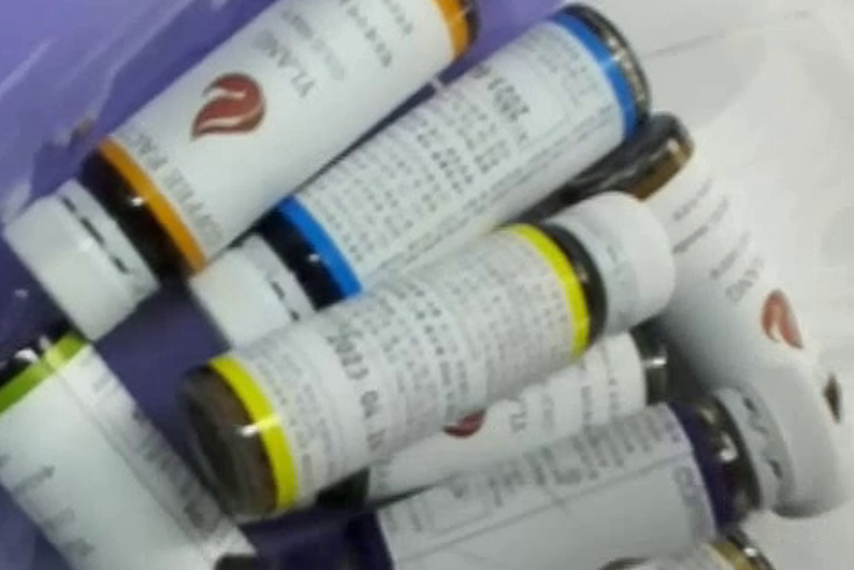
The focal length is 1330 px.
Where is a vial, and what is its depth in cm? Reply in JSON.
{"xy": [363, 31], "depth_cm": 19.7}
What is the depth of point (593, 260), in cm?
20.3
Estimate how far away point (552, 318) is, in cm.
19.9
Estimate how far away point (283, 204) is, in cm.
20.5
